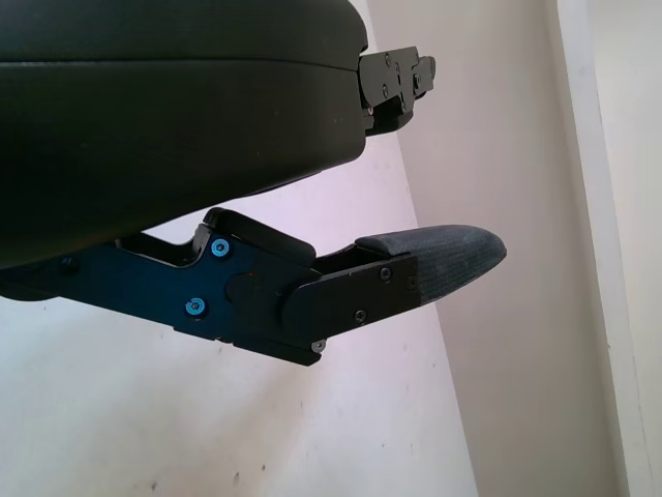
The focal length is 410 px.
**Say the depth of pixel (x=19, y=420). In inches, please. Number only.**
6.3

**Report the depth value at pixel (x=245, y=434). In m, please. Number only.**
0.264

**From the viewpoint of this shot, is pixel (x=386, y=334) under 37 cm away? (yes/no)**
No.

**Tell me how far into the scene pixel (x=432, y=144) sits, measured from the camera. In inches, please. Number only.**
25.8

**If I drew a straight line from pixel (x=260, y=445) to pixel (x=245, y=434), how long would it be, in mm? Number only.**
18

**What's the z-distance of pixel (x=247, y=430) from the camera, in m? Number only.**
0.267

